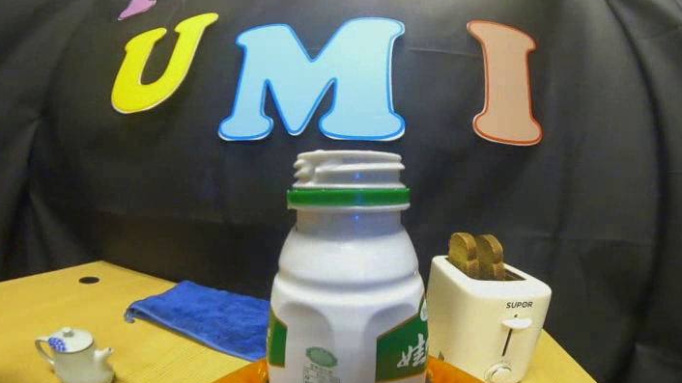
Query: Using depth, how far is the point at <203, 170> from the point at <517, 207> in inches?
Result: 23.5
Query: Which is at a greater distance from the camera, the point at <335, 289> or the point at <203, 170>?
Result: point at <203, 170>
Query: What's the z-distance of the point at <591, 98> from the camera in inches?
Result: 18.2
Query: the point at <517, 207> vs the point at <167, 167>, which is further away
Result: point at <167, 167>
